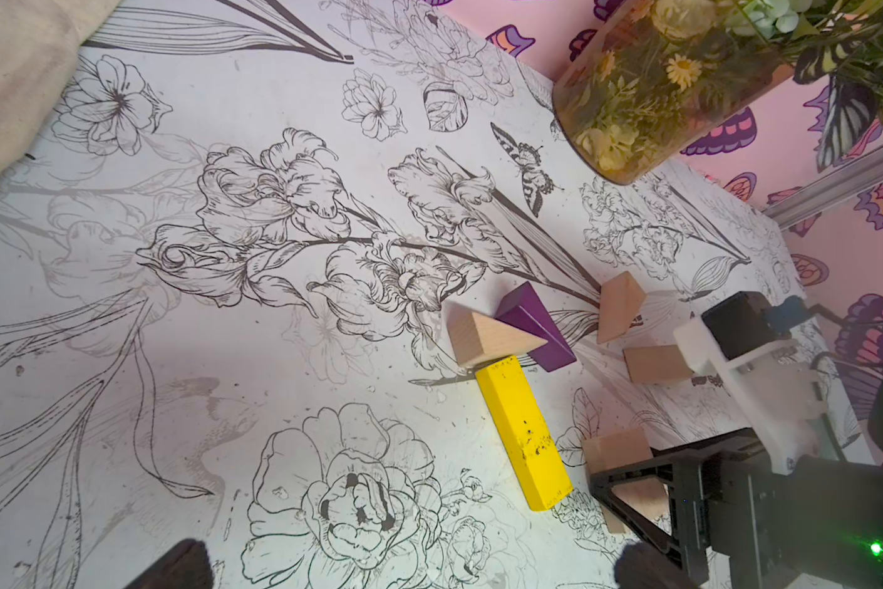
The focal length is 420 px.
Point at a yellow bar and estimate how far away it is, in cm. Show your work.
Position in the image: (546, 484)
Edges: (503, 444), (546, 425)
Size in the image = √((546 − 503)² + (444 − 425)²) = 47 px
True size ≈ 3.2 cm
Distance from the camera = focal length × true size / size in the image = 420 × 3.2 / 47 = 28.6 cm
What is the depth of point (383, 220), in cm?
29.6
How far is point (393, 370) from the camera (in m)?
0.26
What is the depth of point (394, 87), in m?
0.35
